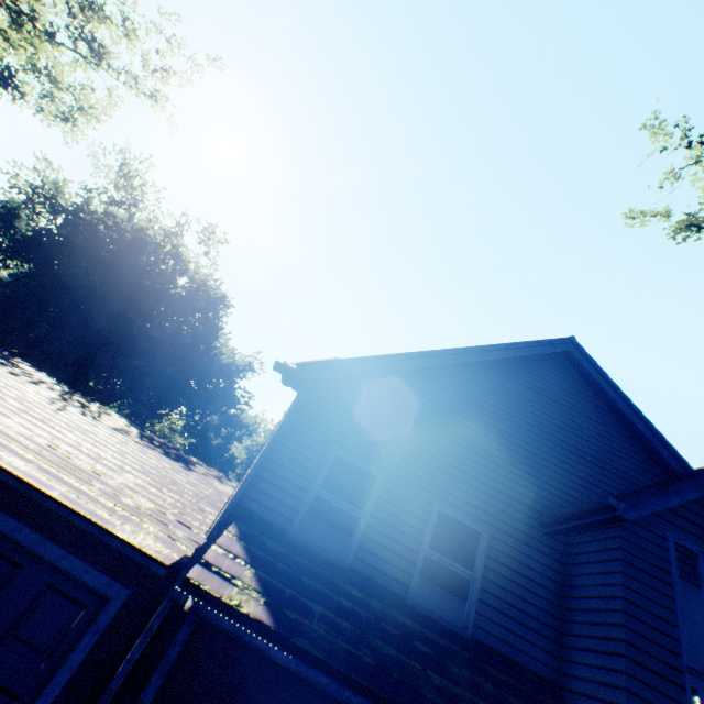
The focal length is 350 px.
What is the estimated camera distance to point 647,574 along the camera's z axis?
509 centimetres

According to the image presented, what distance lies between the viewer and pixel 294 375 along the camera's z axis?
6.54 m

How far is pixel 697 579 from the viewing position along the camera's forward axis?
6.42 metres

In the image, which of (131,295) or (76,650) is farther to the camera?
(131,295)

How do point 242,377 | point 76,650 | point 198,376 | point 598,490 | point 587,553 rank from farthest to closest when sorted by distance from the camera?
point 242,377
point 198,376
point 598,490
point 587,553
point 76,650

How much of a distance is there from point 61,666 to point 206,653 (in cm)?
163

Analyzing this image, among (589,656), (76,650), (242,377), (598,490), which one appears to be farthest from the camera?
(242,377)

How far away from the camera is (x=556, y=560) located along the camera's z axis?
19.9ft

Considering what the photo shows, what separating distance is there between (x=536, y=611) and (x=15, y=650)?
23.1 feet

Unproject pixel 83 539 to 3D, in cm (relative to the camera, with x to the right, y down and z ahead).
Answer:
(-370, 258, 484)

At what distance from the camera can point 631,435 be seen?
7984 millimetres

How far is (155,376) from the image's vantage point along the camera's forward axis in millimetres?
35375

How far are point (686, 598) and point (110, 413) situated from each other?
15677 mm

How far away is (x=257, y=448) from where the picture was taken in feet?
139

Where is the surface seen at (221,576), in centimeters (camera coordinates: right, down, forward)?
(-151, 261, 408)

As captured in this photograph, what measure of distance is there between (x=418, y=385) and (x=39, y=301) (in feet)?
105

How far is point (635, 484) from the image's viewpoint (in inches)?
287

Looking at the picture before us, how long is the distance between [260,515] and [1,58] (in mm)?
14677

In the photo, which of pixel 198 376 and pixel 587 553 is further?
pixel 198 376

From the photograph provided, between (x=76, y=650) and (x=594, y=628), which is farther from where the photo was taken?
(x=594, y=628)

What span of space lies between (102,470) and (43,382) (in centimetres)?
621

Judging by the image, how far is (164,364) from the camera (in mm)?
38938

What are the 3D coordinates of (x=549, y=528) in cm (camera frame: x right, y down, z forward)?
(345, 309, 615)
